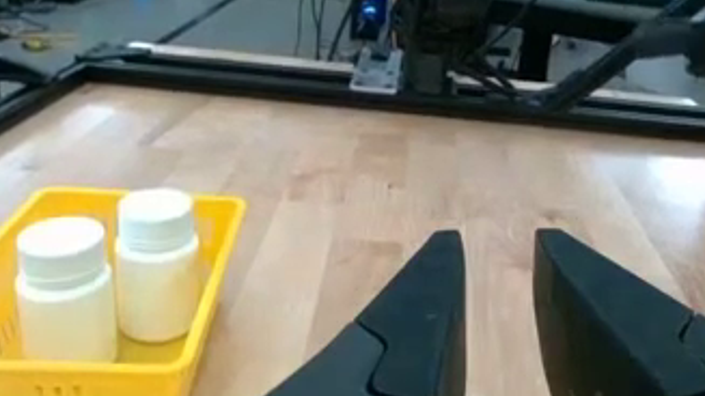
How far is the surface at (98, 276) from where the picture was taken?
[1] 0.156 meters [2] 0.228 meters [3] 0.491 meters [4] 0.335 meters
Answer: 4
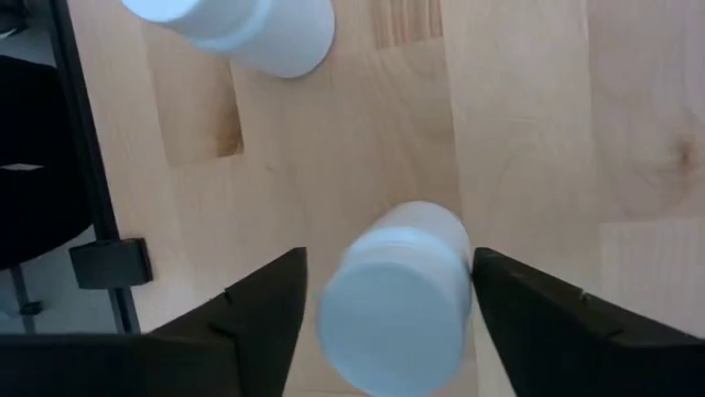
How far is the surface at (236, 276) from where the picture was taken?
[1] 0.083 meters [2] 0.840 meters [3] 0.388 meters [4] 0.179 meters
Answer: 4
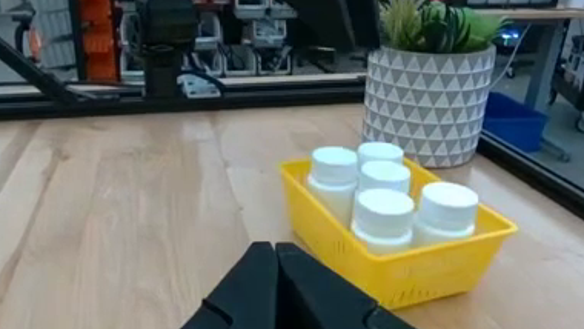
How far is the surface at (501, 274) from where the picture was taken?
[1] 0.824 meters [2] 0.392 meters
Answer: 2
